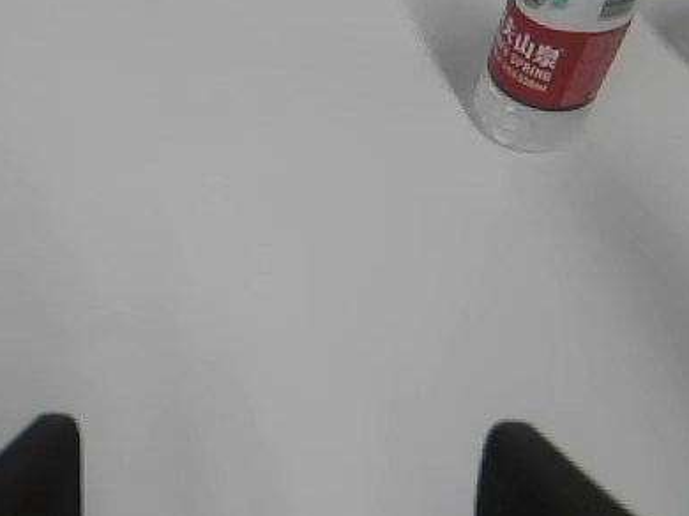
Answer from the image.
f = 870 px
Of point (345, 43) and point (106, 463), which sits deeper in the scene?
Looks like point (345, 43).
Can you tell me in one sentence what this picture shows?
A clear plastic bottle with a red label stands near the top right of a mostly bare white surface, with two dark gripper fingertips poking in at the bottom.
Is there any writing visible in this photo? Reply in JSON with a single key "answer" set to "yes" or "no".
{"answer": "yes"}
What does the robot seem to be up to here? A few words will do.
Possibly reaching for a bottle
